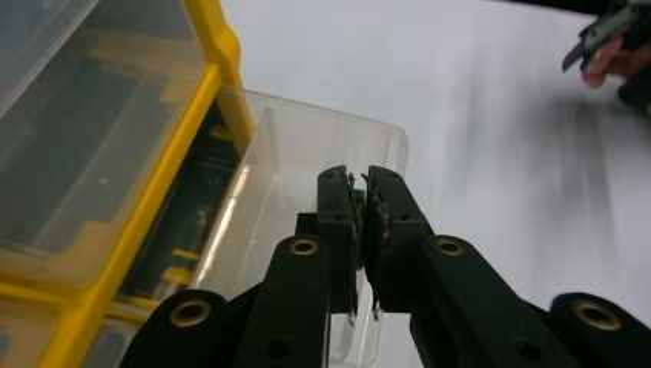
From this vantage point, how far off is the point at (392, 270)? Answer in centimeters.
Close to 8.0 centimeters.

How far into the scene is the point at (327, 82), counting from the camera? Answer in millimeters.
The depth is 322 millimeters.

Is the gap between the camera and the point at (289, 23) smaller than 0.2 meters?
No.

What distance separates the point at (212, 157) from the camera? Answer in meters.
Roughly 0.250 meters.

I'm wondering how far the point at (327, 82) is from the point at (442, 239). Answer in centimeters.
27.1 centimeters

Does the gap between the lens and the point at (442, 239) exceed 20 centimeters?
No.

